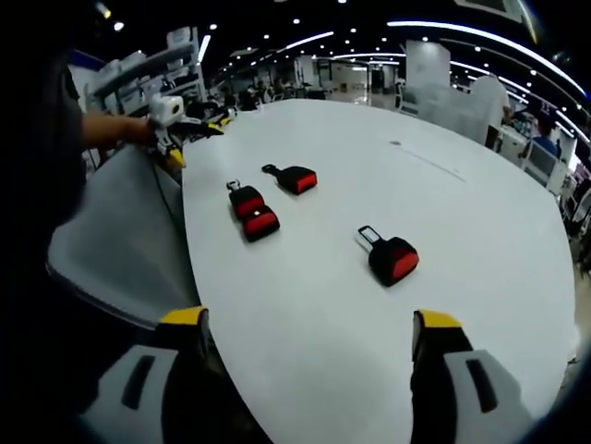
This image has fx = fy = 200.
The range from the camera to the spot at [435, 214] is 27.6 cm.
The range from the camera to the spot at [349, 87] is 431.9 cm.
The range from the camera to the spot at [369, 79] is 395.0 cm.
